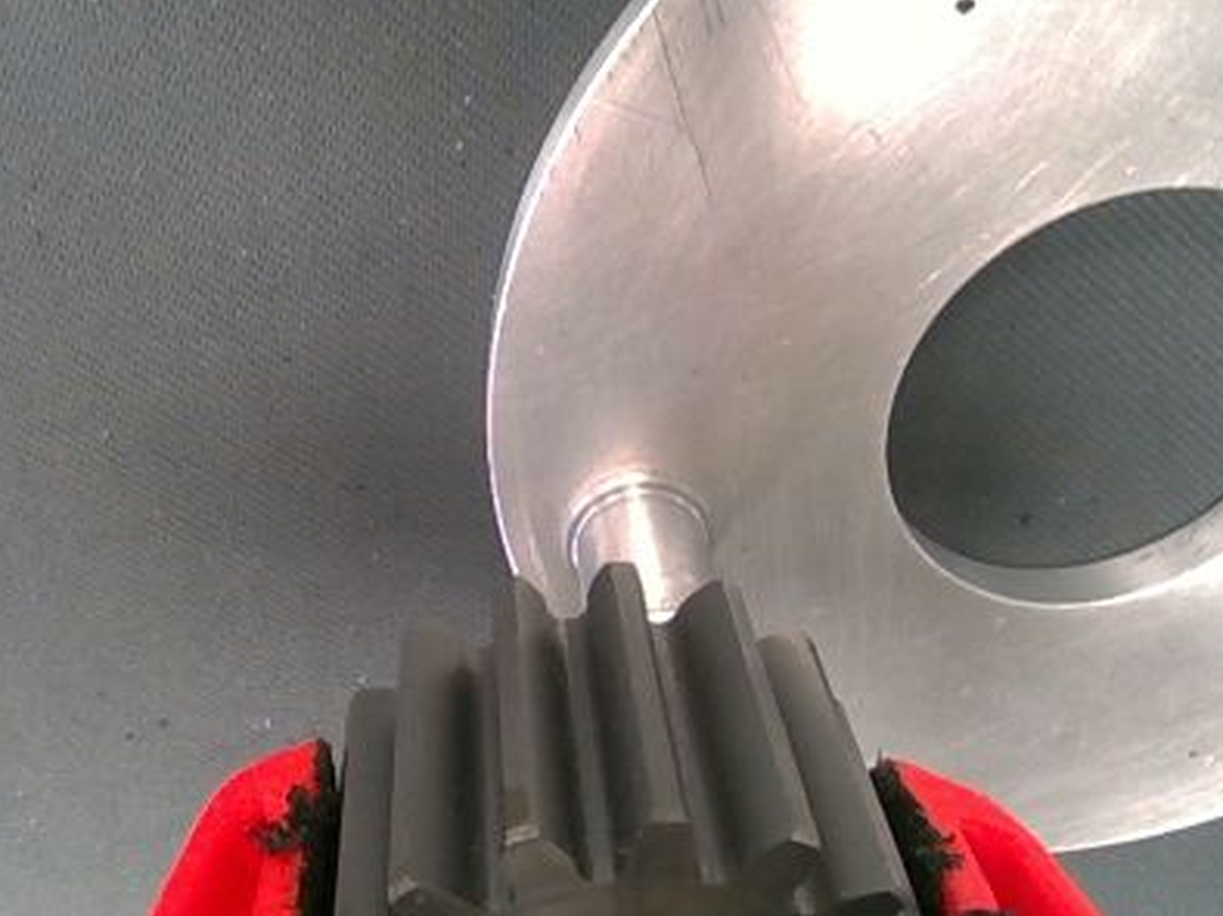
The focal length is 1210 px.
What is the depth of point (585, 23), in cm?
11.4
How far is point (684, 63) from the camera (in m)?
0.112
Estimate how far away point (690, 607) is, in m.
0.090
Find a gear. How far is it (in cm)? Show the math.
Pixel: (631, 911)
Edge pixels: (340, 857), (908, 888)
Size in the image = sqrt((908 - 340)**2 + (888 - 857)**2) = 569 px
Real size ~ 3.6 cm
Depth = focal length * real size / size in the image = 1210 * 3.6 / 569 = 7.7 cm
